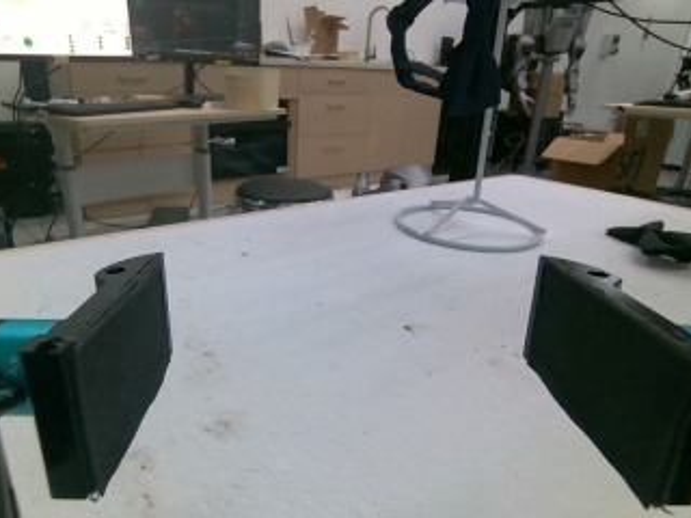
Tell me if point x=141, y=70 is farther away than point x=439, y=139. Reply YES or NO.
NO

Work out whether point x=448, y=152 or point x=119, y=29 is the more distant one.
Point x=448, y=152

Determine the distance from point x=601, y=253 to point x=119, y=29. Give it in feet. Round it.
6 feet

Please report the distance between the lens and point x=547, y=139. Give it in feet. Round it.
12 feet

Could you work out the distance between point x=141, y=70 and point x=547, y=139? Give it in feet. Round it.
10 feet

